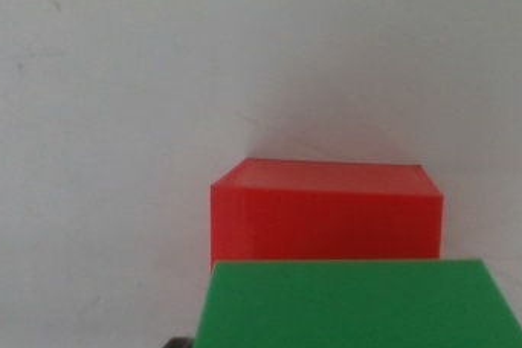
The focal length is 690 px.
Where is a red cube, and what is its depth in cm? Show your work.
Location: (298, 209)
Opposite edges: (212, 210), (442, 206)
Apparent span = √((442 - 212)² + (210 - 206)²) = 230 px
Physical span ≈ 5.2 cm
Depth = focal length × physical span / apparent span = 690 × 5.2 / 230 = 15.6 cm
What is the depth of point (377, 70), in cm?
18.9
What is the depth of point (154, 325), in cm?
20.6
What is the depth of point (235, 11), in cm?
18.7
